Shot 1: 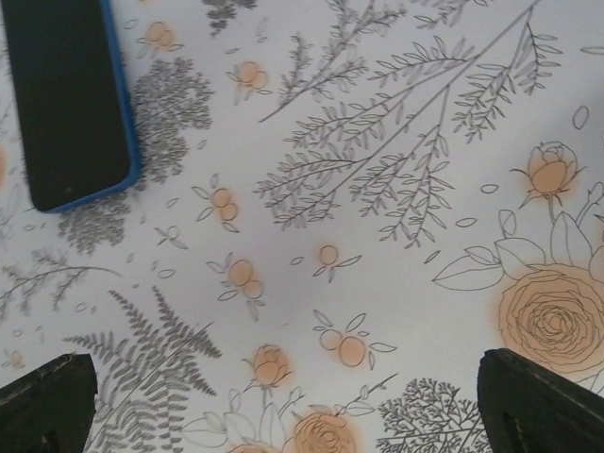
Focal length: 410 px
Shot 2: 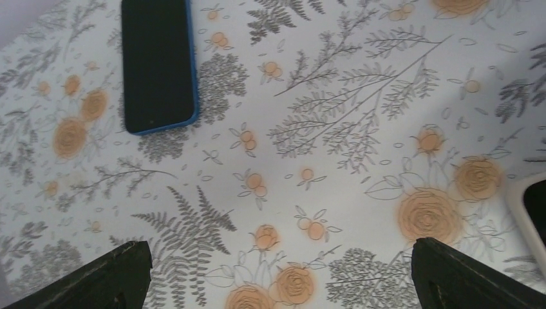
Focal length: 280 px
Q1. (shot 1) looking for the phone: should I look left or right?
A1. left

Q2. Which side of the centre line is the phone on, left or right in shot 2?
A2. left

